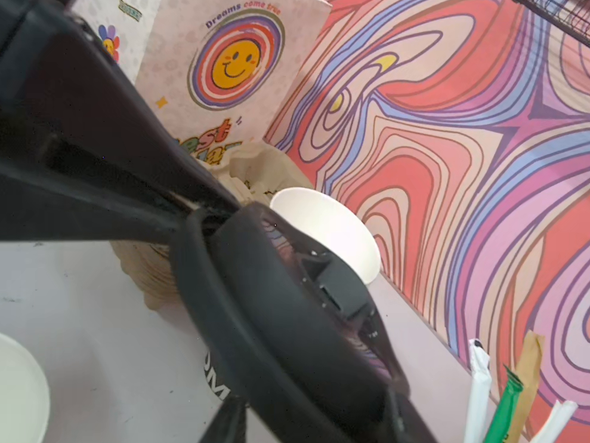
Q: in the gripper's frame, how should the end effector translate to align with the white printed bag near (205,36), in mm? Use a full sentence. For the TCP to aim directly at the white printed bag near (205,36), the required in-plane correction is 100 mm left and 40 mm up.
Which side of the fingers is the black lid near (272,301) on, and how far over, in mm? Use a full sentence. For the fingers to line up with the black lid near (272,301), the hand should shift 9 mm left.
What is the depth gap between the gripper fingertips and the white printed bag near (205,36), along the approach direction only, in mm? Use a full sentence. The gripper's remaining advance to be level with the white printed bag near (205,36) is 320 mm.
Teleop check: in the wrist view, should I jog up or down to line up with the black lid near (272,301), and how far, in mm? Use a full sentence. The end-effector-frame vertical offset from the gripper line to the black lid near (272,301) comes out to 27 mm up.
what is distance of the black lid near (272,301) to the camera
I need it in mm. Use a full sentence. The range from the camera to the black lid near (272,301) is 89 mm.
